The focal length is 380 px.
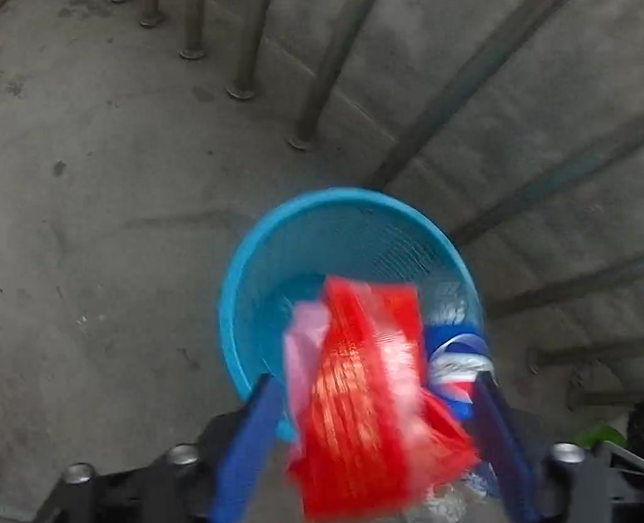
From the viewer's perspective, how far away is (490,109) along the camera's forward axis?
1.595ft

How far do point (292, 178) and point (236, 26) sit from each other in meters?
0.347

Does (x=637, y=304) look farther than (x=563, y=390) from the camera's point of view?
No

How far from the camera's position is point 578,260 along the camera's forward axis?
22.01 inches

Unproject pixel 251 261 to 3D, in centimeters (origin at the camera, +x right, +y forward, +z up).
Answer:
(-6.4, 34.2, 0.0)

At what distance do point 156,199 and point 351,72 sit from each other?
1.251 feet

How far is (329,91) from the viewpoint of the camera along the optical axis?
0.520 m

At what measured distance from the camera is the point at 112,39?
611mm

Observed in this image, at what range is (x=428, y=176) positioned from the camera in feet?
2.163

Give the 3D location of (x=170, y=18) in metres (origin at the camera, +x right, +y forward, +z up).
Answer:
(-0.332, 0.635, 0.504)

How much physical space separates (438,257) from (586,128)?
288 mm

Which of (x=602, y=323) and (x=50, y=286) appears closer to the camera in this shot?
(x=50, y=286)

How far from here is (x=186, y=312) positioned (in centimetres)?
51.3

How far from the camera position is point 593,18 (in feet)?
0.937

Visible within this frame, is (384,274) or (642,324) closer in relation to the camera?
(384,274)

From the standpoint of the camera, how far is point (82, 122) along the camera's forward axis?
1.806ft

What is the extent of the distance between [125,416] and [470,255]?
0.618 m

